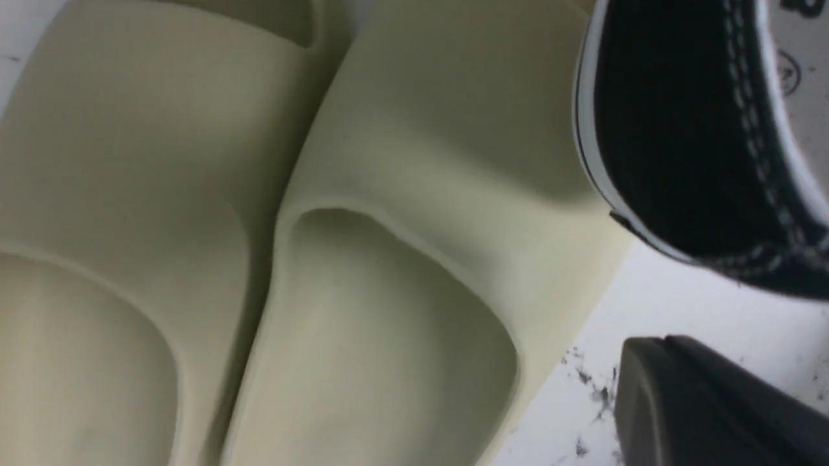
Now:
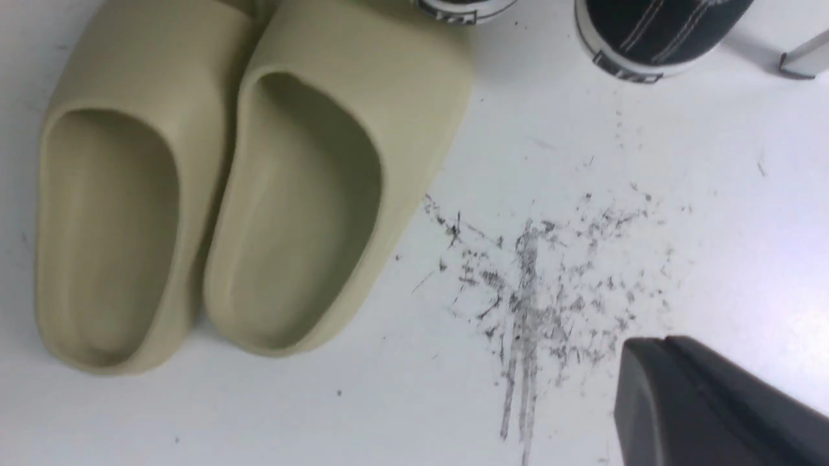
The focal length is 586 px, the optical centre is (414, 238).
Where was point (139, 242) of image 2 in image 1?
[124, 414]
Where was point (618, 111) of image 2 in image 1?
out of view
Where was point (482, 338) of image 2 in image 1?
out of view
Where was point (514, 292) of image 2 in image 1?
out of view
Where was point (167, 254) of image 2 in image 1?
[167, 433]
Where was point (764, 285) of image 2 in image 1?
out of view
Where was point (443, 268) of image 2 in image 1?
[582, 452]
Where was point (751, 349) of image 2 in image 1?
out of view
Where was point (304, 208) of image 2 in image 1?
[375, 372]
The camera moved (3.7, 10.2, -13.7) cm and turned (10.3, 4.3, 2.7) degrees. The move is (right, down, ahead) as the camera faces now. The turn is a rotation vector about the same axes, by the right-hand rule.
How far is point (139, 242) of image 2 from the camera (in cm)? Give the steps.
Same point in image 1: (124, 414)
Lens distortion: small
Without the rotation = (124, 414) rotated by (-10.3, -4.3, -2.7) degrees = (53, 565)
Shift in y = 565 - 242 = 323 px
Pixels from centre = 565 - 238 = 327 px
Depth = (focal length * move down - pixels from centre * move ahead) / shift = (586 * 10.2 - 327 * (-13.7)) / 323 = (5977.2 - (-4479.9)) / 323 = 10457.1 / 323 = 32.4 cm
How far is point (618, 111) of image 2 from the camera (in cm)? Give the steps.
Same point in image 1: out of view, so can't triangulate
Depth by eye ≈ 34.9 cm
